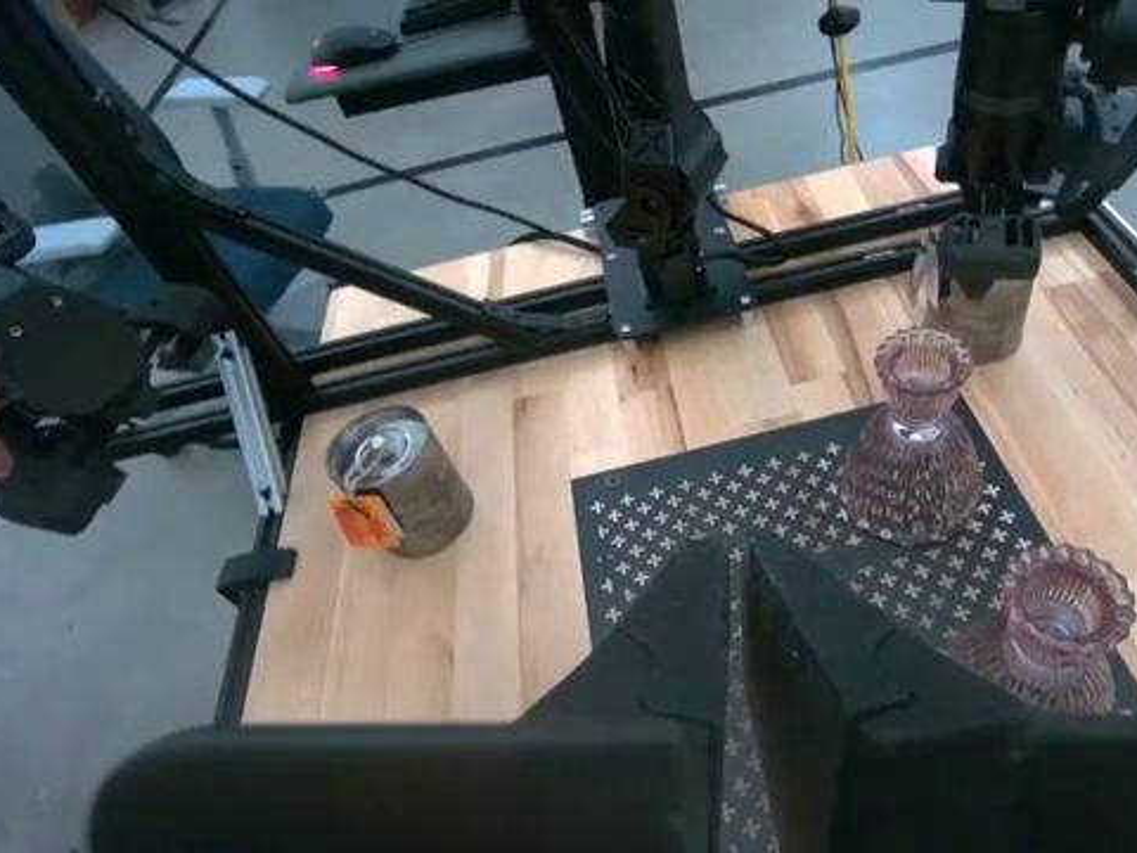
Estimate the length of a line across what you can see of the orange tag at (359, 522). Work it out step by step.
Actual size ~ 4.0 cm
Endpoints: (337, 522), (396, 522)
Size in the image = 396 - 337 = 59 px
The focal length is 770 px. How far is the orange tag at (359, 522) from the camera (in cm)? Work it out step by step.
Distance = focal length * actual size / size in the image = 770 * 4.0 / 59 = 52.2 cm
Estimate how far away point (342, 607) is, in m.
0.56
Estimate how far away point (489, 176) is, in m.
2.52
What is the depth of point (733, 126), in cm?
251.7
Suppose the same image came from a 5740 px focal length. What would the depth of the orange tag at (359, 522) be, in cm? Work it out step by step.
Distance = focal length * actual size / size in the image = 5740 * 4.0 / 59 = 389.2 cm
